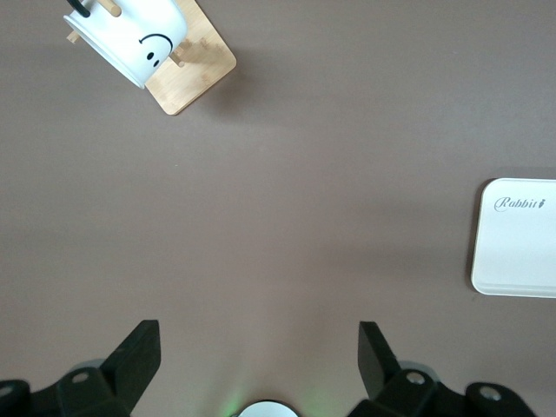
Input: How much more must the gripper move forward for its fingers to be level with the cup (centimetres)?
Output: approx. 19cm
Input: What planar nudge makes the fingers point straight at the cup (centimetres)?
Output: left 13cm, up 22cm
